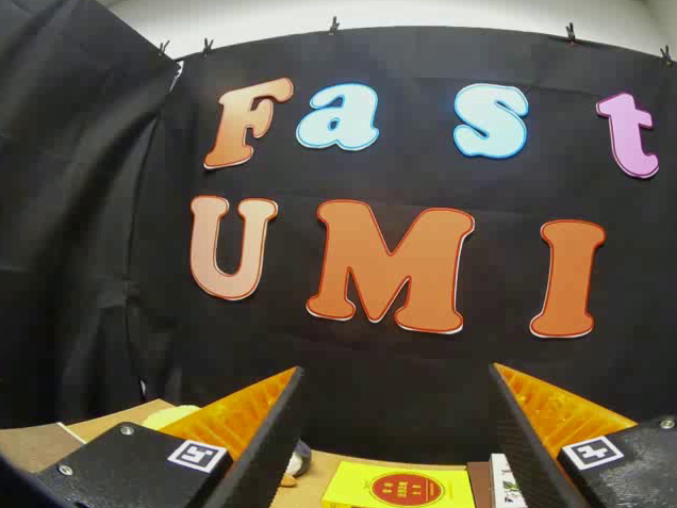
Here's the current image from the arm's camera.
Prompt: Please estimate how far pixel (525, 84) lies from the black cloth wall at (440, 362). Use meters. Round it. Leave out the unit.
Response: 0.84

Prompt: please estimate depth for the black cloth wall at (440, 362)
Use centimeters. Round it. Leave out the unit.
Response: 72

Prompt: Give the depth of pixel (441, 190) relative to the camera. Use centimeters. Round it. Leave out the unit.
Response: 77

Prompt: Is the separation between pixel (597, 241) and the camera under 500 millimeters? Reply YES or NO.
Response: NO

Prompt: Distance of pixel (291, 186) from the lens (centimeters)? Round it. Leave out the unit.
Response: 90

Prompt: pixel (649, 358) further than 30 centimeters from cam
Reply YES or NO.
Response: YES

